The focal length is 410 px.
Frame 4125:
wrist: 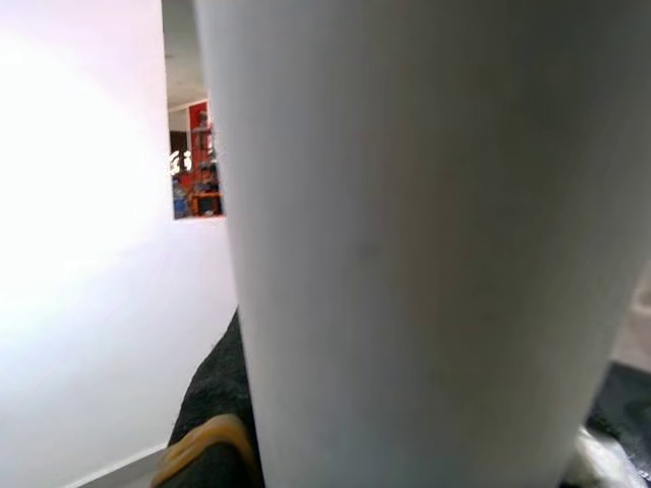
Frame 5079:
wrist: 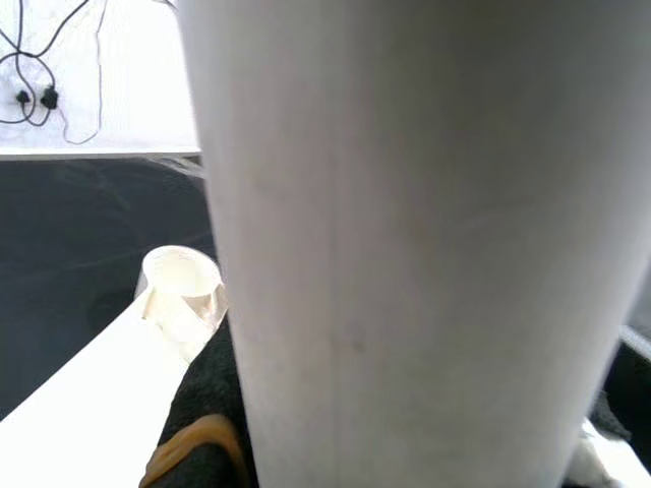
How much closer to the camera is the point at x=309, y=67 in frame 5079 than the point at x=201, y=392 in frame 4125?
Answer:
0.024m
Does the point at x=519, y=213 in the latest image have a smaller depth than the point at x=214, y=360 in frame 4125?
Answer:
yes
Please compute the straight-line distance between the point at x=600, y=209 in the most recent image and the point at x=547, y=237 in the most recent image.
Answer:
around 0.007m
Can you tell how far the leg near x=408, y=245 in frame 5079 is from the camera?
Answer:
around 0.046m
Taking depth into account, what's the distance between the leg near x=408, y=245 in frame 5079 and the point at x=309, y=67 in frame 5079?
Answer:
around 0.022m
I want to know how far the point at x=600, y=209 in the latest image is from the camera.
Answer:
around 0.046m
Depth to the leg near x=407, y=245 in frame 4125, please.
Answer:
around 0.048m
